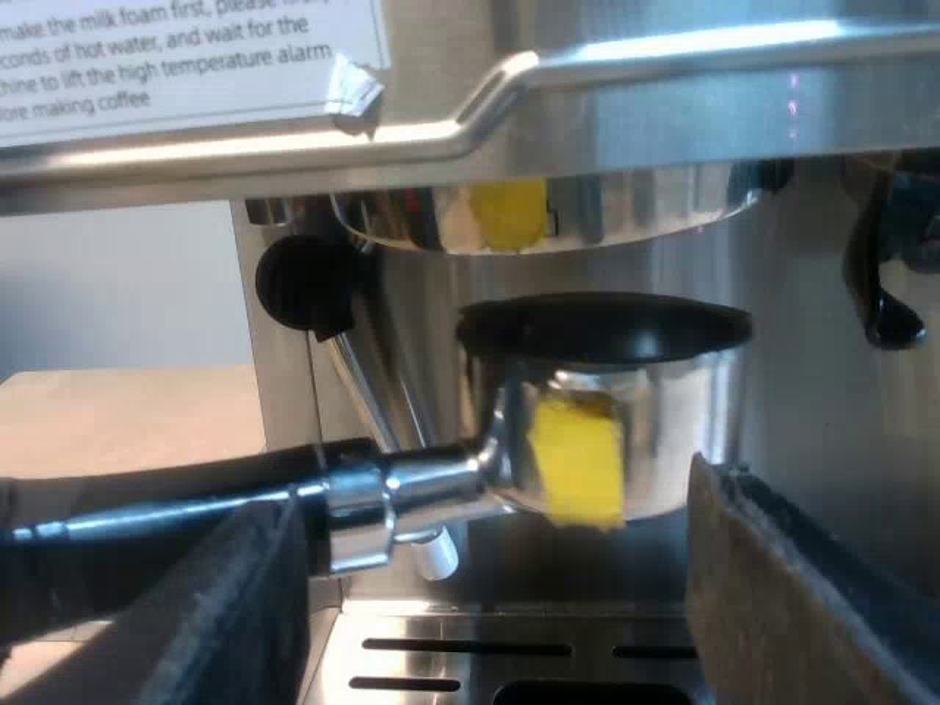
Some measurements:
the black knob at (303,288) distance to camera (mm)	248
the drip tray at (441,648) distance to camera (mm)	289
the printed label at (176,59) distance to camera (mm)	129
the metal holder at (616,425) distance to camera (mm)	181
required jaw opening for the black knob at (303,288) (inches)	1.1
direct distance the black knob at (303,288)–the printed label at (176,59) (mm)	121
